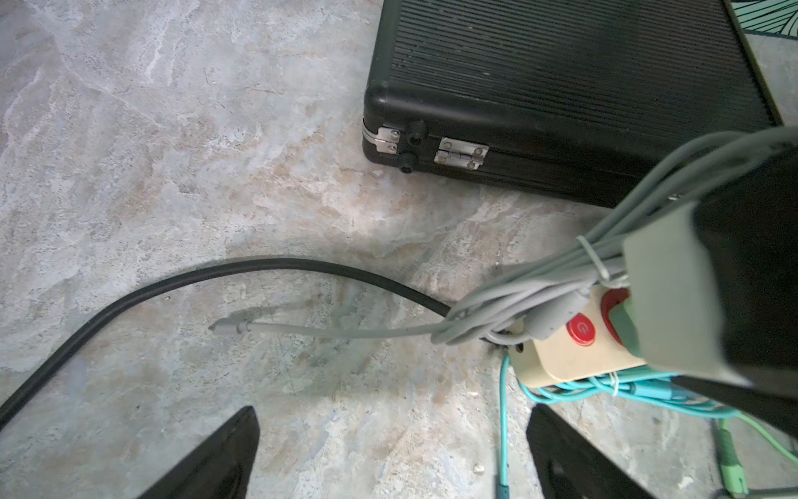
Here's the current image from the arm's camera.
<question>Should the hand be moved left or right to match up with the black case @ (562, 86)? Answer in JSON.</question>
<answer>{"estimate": "right"}</answer>
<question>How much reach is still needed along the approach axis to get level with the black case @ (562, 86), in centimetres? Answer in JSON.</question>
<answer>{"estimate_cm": 15.2}</answer>
